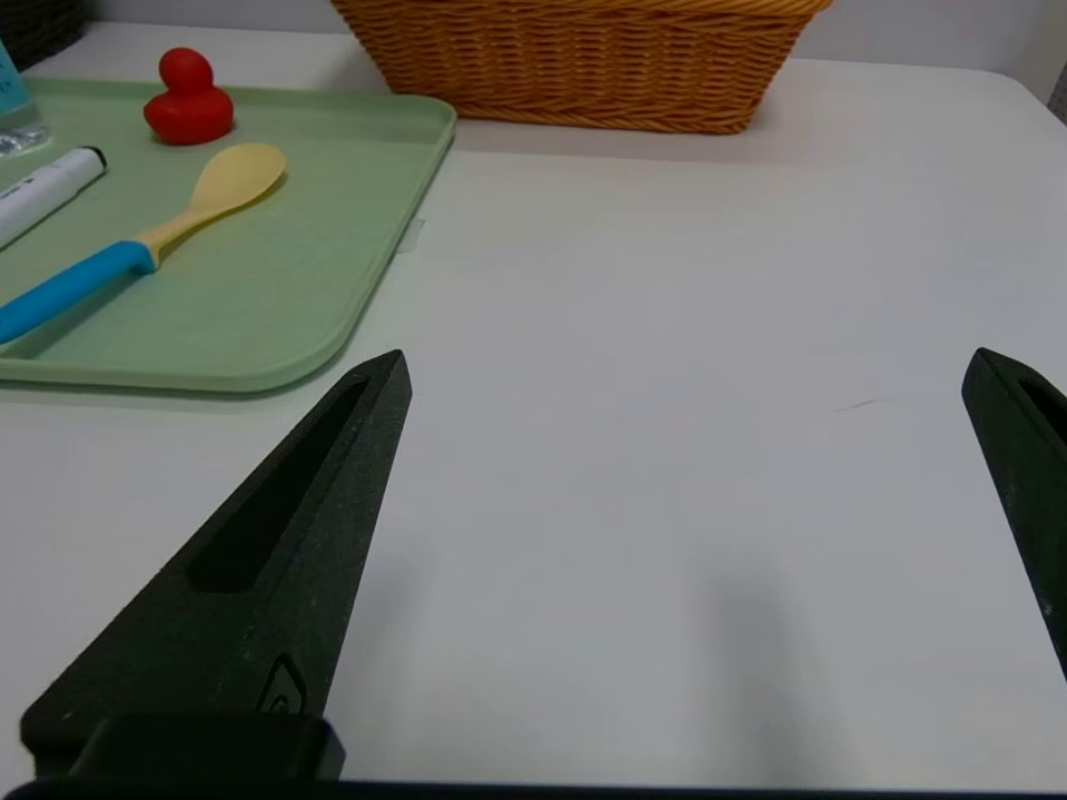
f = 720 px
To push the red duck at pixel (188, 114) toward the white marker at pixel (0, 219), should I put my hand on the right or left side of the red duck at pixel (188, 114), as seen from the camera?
right
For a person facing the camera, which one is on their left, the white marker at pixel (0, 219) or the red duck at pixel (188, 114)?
the red duck
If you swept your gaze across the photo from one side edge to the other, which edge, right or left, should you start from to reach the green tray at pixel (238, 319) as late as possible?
right
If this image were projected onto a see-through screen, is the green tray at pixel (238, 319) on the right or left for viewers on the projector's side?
left
